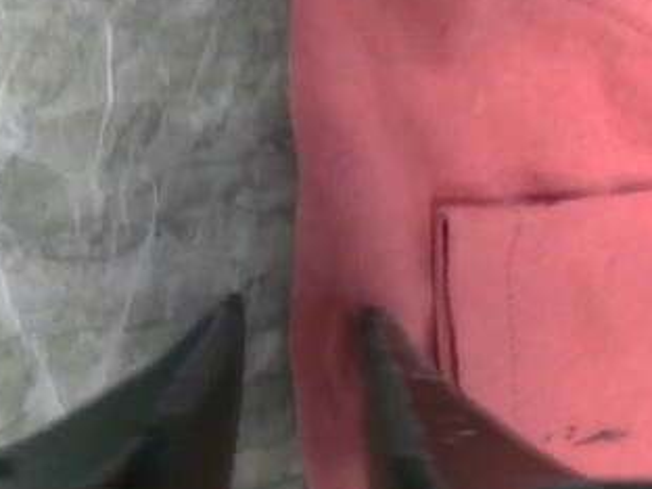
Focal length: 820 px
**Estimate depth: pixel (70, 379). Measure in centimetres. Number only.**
14.9

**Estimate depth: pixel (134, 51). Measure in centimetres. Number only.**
13.7

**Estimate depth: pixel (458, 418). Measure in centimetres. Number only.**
9.2

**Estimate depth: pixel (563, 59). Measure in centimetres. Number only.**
15.7

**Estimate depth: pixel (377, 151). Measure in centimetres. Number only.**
15.0

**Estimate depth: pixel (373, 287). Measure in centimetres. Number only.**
15.7

